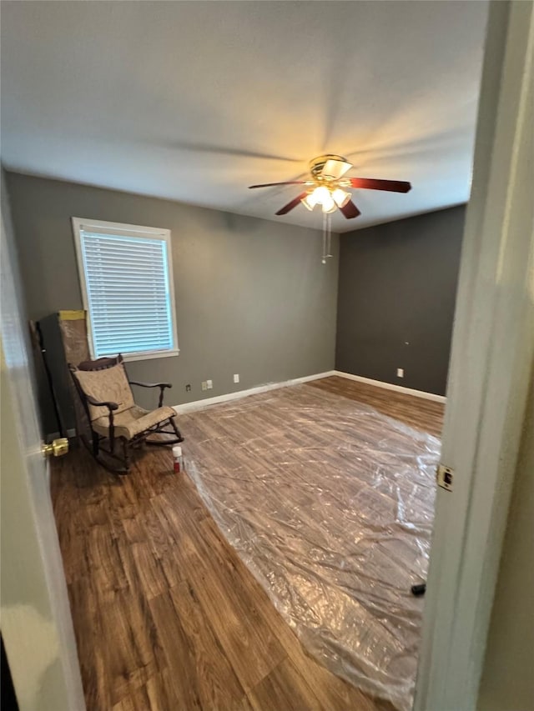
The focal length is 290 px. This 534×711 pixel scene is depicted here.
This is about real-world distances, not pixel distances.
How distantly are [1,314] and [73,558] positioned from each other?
1.84 metres

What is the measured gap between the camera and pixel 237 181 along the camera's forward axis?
2791 millimetres

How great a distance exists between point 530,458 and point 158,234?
12.0 feet

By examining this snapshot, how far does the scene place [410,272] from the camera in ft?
13.9

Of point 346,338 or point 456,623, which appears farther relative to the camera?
point 346,338

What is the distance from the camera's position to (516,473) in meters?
0.63

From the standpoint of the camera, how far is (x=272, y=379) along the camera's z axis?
463cm

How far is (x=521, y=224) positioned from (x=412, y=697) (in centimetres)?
159

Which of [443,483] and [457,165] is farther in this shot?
[457,165]

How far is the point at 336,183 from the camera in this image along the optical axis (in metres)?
2.39

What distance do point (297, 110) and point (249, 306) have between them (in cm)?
261

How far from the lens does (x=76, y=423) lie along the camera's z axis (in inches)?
114

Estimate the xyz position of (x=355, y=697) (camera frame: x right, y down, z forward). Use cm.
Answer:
(32, 126, 107)

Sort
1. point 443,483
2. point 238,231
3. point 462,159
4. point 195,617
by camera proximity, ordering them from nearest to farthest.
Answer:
1. point 443,483
2. point 195,617
3. point 462,159
4. point 238,231

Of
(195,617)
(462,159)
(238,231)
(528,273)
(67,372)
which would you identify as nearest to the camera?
(528,273)

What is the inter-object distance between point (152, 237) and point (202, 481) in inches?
106

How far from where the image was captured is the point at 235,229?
3887 mm

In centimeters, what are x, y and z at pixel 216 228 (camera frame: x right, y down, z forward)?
(-65, -163, 373)

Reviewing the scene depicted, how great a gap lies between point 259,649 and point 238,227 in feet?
13.1

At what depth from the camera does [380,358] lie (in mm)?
4734

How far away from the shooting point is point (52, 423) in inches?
113

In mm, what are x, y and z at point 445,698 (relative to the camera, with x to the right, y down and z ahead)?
(470, 902, 762)

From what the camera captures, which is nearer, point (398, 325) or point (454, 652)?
point (454, 652)
